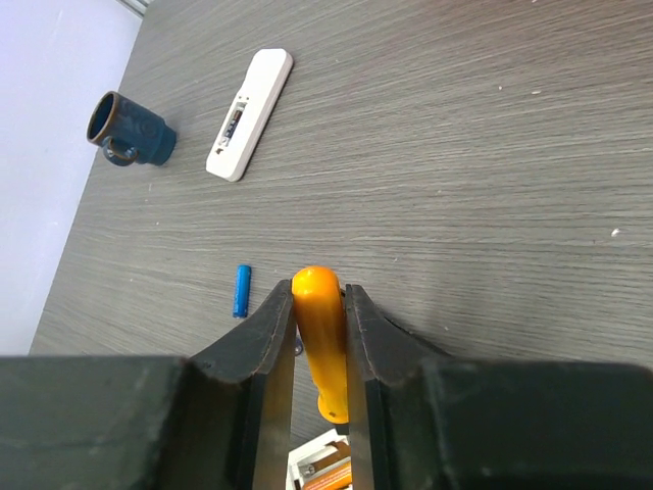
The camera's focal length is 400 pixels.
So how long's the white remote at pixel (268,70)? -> Best guess, 130 mm.
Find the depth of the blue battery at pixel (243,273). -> The camera is 324 mm from the blue battery at pixel (243,273).
